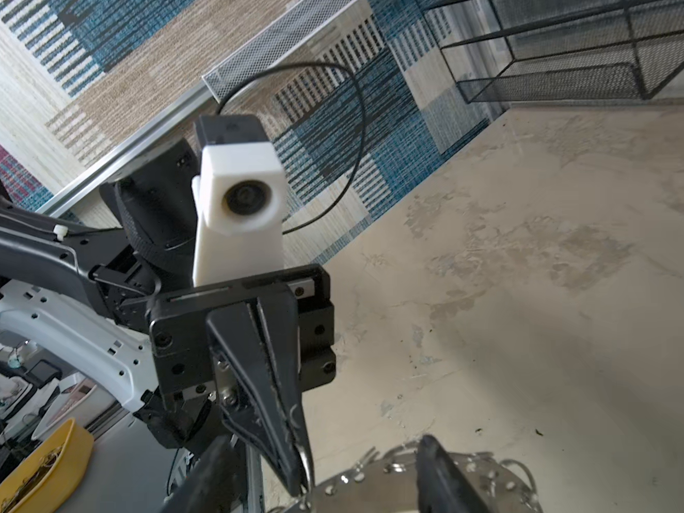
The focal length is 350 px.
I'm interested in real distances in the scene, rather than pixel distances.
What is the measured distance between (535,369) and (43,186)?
0.80 m

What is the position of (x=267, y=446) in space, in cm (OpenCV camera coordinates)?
(-3.2, 7.5, 14.9)

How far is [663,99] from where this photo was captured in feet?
1.64

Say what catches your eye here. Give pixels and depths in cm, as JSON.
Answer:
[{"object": "disc", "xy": [370, 486], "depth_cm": 12.5}]

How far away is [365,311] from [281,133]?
0.38 metres

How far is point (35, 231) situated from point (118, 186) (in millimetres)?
171

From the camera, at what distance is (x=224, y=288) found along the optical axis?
0.622ft

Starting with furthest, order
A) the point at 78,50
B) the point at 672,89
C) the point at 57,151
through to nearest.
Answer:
the point at 57,151
the point at 78,50
the point at 672,89

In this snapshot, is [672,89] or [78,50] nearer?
[672,89]

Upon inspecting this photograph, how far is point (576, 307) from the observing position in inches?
14.26

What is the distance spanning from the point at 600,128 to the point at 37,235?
72.2 centimetres

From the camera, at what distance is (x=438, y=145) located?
804 millimetres

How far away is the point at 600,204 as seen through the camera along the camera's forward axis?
0.43m

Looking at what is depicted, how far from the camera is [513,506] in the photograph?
0.13 m

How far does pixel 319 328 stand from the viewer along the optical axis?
219 mm

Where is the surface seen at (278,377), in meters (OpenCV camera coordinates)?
(-0.027, 0.048, 0.149)

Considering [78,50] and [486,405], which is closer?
[486,405]

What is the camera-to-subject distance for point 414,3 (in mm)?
686
